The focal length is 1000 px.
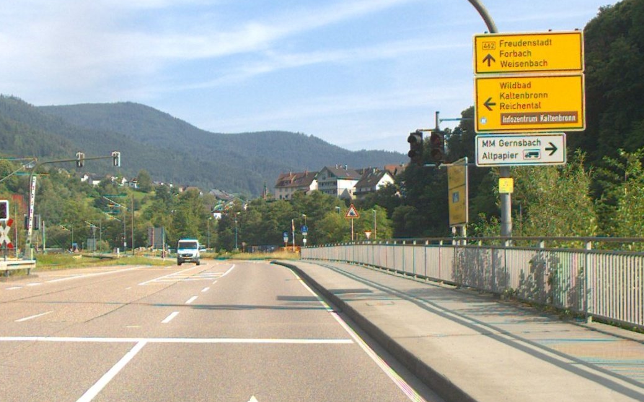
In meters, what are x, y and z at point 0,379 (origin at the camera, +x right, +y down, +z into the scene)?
(-3.57, 1.89, 10.89)

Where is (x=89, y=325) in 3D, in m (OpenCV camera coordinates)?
(-4.20, 2.14, 17.80)

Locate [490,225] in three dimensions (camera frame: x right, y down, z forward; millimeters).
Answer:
(3864, 550, 23265)

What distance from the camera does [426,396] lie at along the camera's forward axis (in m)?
10.0

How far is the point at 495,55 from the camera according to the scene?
67.9ft

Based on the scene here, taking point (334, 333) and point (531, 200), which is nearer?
point (334, 333)

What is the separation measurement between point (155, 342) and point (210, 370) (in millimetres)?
3272

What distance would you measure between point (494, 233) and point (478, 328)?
407 inches

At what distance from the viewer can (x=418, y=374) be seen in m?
11.6

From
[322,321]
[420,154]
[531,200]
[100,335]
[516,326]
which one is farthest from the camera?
[531,200]

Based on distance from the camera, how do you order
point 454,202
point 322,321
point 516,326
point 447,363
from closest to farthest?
point 447,363 < point 516,326 < point 322,321 < point 454,202

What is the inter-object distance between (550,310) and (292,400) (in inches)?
343

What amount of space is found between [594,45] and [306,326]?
8174 millimetres

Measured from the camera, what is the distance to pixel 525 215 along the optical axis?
22.9 metres

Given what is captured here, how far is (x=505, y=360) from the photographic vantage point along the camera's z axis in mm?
11152

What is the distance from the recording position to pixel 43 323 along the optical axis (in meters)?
18.2

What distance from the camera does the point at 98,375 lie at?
11297 mm

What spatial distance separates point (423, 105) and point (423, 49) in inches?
42.8

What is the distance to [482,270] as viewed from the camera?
851 inches

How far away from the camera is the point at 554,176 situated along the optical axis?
22.4 metres

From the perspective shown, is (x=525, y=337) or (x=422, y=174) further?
(x=422, y=174)

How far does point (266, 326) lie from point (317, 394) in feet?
25.6
